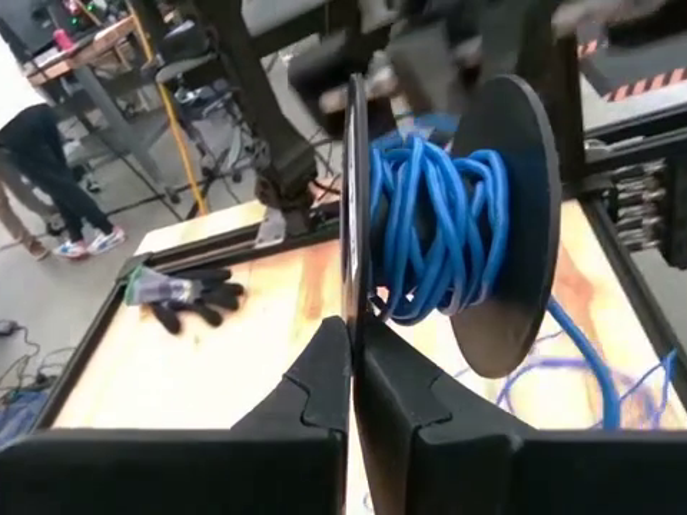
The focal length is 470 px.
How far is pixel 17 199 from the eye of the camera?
3052 millimetres

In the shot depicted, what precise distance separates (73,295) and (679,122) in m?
2.74

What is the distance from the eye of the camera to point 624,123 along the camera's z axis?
627 millimetres

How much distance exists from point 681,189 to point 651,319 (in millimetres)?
249

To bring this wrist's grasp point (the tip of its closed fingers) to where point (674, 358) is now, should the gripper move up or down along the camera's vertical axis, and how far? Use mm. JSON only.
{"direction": "down", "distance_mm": 65}

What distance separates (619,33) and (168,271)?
2.359 feet

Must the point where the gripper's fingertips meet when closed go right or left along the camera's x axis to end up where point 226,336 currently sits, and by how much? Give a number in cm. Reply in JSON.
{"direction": "left", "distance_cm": 16.3}

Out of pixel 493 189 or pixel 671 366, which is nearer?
pixel 493 189

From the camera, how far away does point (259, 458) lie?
33 millimetres

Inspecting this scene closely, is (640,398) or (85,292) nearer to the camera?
(640,398)

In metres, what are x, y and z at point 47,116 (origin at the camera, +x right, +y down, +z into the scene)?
(-1.625, -0.776, 2.401)

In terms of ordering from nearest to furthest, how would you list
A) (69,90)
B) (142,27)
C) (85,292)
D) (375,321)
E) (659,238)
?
(375,321)
(659,238)
(142,27)
(85,292)
(69,90)

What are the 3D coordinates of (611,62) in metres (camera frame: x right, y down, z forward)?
(1.199, -0.878, 2.185)

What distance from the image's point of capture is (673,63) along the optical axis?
2003 millimetres

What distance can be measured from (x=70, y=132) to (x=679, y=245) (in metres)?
3.72

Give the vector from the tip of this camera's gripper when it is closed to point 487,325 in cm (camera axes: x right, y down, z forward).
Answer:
(3.5, -0.3, 0.8)

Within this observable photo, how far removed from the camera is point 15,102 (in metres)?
2.24

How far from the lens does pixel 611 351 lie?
1.432 ft

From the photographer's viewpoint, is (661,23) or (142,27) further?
(142,27)

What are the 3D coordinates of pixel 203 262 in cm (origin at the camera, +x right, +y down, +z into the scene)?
(-23.6, 0.9, 76.5)

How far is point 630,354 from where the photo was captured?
428 mm

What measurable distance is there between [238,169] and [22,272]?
5.624ft

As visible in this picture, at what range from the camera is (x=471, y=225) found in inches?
4.31

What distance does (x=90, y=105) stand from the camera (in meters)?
2.94

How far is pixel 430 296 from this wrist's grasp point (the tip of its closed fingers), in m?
0.02

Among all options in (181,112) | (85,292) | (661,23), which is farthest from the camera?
(85,292)

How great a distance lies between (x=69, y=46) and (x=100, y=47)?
31.2cm
